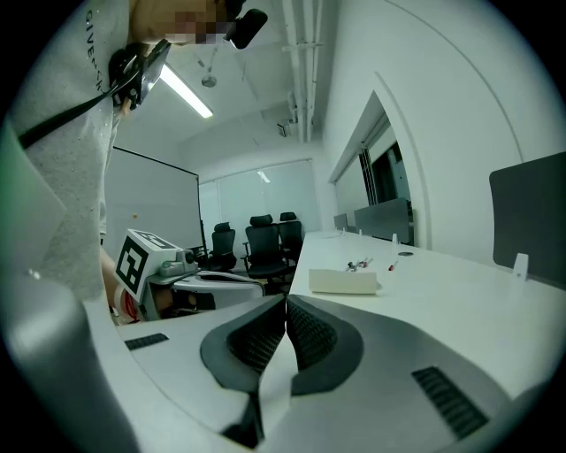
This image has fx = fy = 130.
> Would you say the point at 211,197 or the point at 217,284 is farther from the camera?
The point at 211,197, it's more distant.
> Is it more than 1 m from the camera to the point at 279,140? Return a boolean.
True
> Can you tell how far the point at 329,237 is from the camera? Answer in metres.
About 1.45 m.
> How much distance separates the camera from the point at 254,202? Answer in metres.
3.04 m or so.
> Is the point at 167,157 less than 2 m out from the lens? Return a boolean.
False
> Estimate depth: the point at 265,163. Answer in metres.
2.98 m.
